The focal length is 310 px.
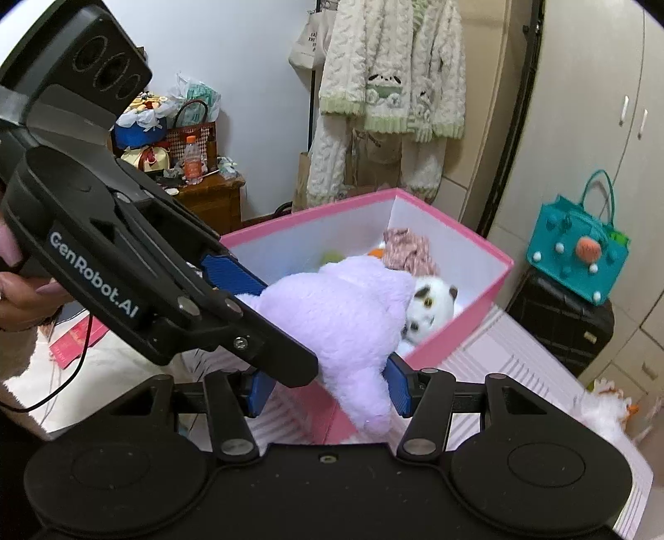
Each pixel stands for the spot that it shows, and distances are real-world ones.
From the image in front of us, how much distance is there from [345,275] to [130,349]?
2.047 ft

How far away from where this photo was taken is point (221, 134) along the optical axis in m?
1.22

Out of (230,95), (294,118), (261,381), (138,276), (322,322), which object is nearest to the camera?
(138,276)

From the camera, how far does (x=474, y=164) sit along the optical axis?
1.06 m

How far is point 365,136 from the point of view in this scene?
1.33m

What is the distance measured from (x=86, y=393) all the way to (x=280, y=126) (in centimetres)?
137.4

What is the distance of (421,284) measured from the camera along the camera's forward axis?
0.33 metres

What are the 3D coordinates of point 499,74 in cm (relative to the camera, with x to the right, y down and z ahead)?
(62.7, -78.3, 79.5)

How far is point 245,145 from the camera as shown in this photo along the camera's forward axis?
132.7 centimetres

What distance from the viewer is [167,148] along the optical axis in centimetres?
98.0

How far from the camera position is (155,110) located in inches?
32.02

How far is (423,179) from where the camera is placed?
3.853 ft

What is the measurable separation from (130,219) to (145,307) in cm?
3.4

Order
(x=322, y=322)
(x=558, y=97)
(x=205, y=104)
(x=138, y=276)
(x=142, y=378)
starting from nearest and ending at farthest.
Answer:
(x=138, y=276) < (x=322, y=322) < (x=142, y=378) < (x=558, y=97) < (x=205, y=104)

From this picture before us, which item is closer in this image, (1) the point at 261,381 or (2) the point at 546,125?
(1) the point at 261,381

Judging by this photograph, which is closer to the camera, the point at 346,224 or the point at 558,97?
the point at 346,224

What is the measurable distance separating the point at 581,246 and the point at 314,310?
0.83 m

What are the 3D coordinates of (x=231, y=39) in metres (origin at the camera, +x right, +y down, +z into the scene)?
(-0.405, -1.049, 0.941)

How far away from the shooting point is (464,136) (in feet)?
3.40

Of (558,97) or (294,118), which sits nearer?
(558,97)

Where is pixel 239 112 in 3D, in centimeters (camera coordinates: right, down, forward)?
(-40.0, -80.0, 120.0)

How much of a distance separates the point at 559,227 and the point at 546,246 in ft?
0.24

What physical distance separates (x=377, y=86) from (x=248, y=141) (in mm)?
762
